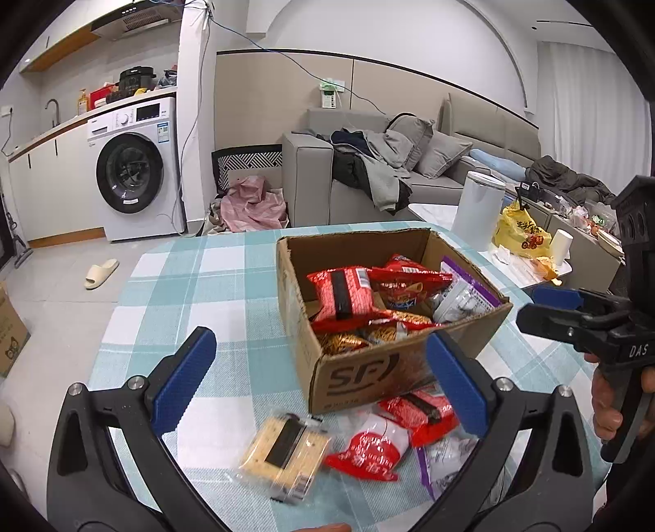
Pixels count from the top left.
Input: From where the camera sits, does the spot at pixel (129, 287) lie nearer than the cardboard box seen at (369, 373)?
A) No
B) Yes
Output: A
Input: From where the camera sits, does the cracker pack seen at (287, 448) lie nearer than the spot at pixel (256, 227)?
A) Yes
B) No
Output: A
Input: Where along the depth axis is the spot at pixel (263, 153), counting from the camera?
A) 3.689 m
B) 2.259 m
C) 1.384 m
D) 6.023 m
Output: B
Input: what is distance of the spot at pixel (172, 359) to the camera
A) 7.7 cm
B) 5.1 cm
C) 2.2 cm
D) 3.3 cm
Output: A
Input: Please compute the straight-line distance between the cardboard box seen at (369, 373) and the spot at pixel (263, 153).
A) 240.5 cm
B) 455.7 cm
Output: A
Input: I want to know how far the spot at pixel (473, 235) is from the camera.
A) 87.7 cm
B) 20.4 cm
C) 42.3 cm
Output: A
